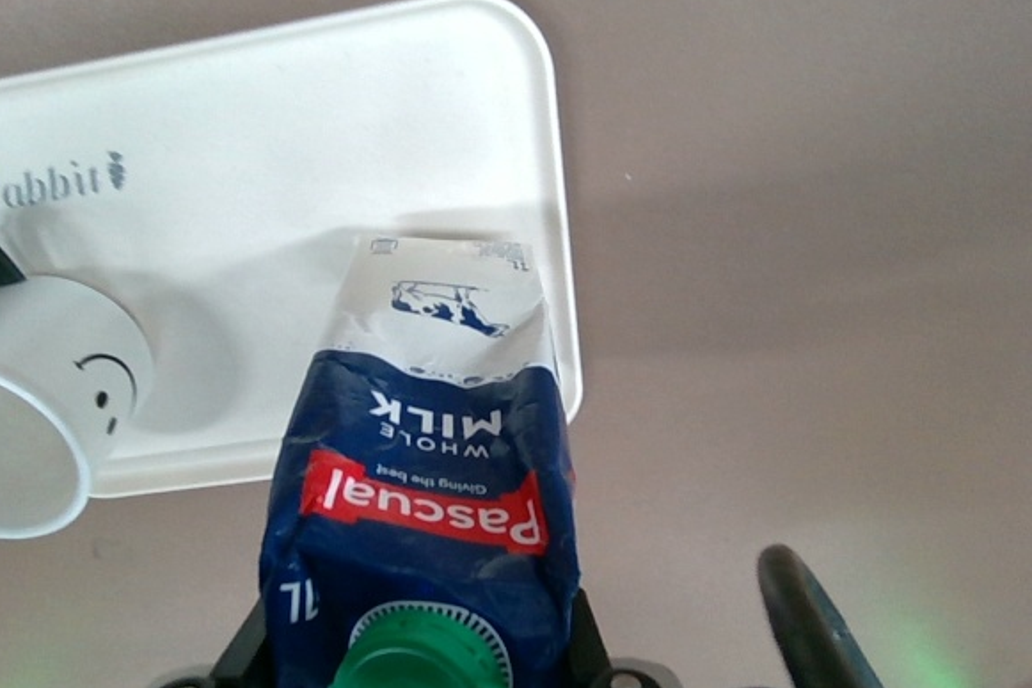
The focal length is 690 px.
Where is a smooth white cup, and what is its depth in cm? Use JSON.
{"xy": [31, 440], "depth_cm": 31.9}
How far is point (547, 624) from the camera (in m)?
0.127
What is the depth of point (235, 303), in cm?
33.7
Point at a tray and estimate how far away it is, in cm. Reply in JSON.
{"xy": [205, 178], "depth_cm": 30.4}
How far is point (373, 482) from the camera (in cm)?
14.8
